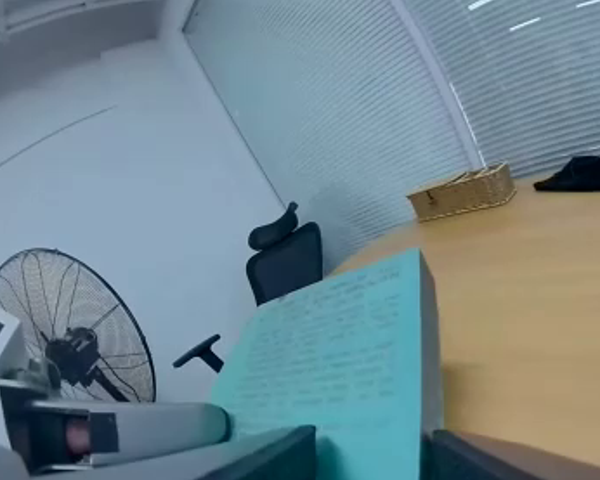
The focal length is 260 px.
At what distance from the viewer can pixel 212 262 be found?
4.638 feet

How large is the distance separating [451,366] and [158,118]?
177.7 cm

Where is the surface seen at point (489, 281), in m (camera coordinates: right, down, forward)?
(0.261, 0.050, 0.299)

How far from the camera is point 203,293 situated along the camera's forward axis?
1.368 m

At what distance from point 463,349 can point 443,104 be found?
83.9 cm

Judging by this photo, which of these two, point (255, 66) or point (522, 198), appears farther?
point (255, 66)

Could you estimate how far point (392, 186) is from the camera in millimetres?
1033

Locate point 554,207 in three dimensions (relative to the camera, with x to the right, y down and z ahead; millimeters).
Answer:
(486, -95, 370)

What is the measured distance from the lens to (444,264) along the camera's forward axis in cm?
42.5

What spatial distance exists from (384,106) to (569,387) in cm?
100.9

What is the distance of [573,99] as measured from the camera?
459 millimetres

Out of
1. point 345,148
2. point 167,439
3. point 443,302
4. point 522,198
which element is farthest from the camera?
point 345,148

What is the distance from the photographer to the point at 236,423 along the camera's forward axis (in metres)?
0.126

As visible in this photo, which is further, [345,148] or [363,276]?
[345,148]

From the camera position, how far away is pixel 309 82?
1.079 meters

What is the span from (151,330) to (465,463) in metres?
1.476

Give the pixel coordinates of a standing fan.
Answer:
[75,333]

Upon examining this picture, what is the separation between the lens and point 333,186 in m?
1.245
